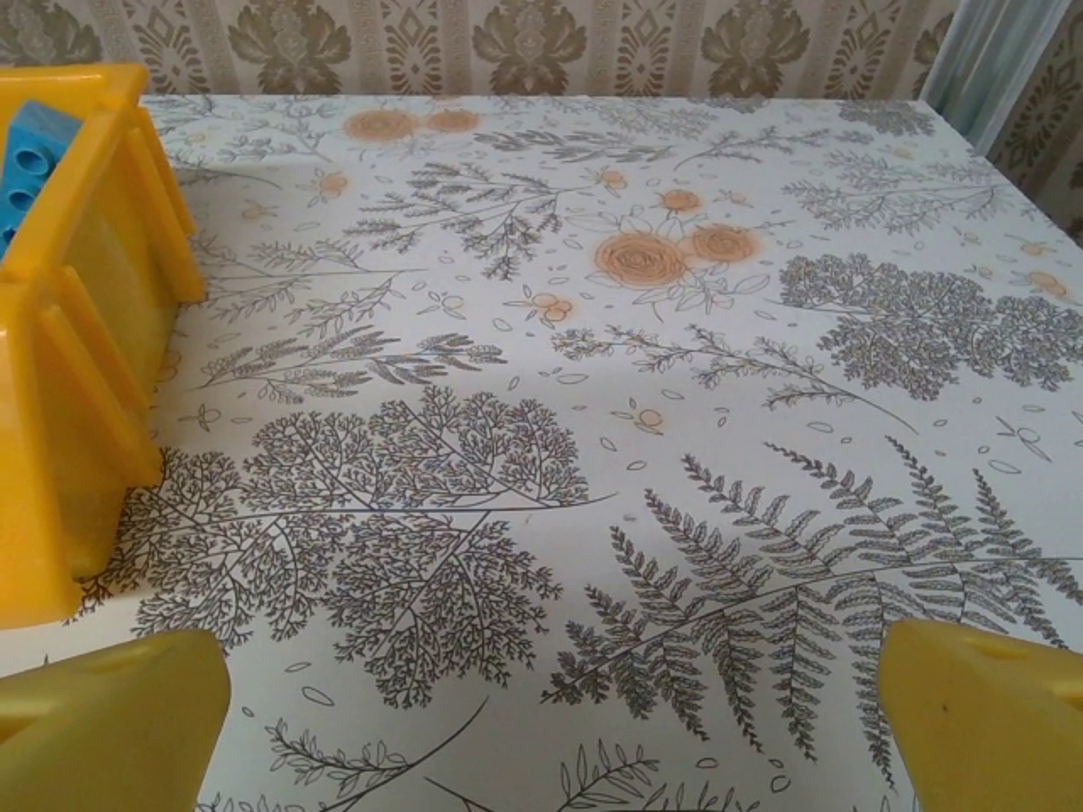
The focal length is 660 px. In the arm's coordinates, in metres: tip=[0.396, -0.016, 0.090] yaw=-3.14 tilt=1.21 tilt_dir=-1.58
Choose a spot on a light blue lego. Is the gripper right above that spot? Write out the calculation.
Light blue lego: pixel (43, 131)
Where the gripper would land: (544, 801)
Offset right in the picture ≈ -0.160 m
Offset up in the picture ≈ 0.168 m
Picture right, in the arm's axes = (cos(yaw), sin(yaw)) = (cos(-3.14), sin(-3.14)) = (-1.000, -0.002)
Picture up, in the arm's axes = (-sin(yaw), cos(yaw)) = (0.002, -1.000)
Move = offset right × picture right + offset up × picture up = -0.160 × (-1.000, -0.002) + 0.168 × (0.002, -1.000) = (0.160, -0.168) m
New position = tip + move = (0.396, -0.016) + (0.160, -0.168) = (0.556, -0.184) m
Length of the move = √(0.160² + (-0.168)²) = 0.232 m
Lined up (within 0.02 m)? 0.232 ≥ 0.02, so no
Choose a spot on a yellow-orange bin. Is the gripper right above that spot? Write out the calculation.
Yellow-orange bin: pixel (98, 271)
Where the gripper would land: (544, 801)
Offset right in the picture ≈ -0.125 m
Offset up in the picture ≈ 0.115 m
Picture right, in the arm's axes = (cos(yaw), sin(yaw)) = (cos(-3.14), sin(-3.14)) = (-1.000, -0.002)
Picture up, in the arm's axes = (-sin(yaw), cos(yaw)) = (0.002, -1.000)
Move = offset right × picture right + offset up × picture up = -0.125 × (-1.000, -0.002) + 0.115 × (0.002, -1.000) = (0.125, -0.115) m
New position = tip + move = (0.396, -0.016) + (0.125, -0.115) = (0.521, -0.131) m
Length of the move = √(0.125² + (-0.115)²) = 0.170 m
Lined up (within 0.02 m)? 0.170 ≥ 0.02, so no
